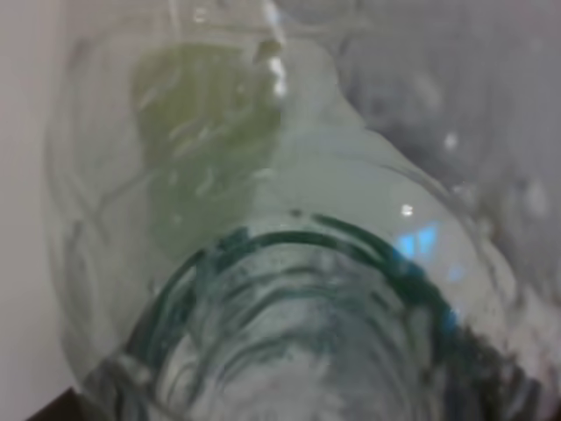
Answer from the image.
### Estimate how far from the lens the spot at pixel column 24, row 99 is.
11.8 in.

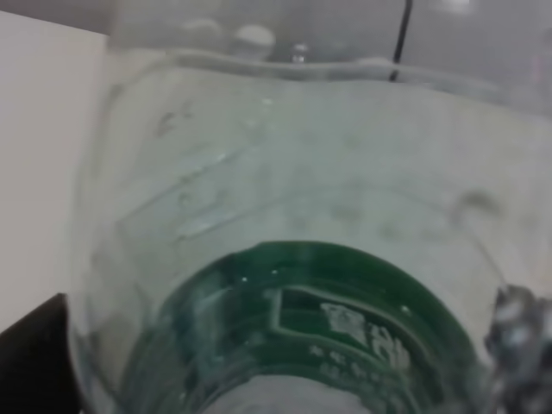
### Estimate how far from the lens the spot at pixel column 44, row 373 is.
3.9 in.

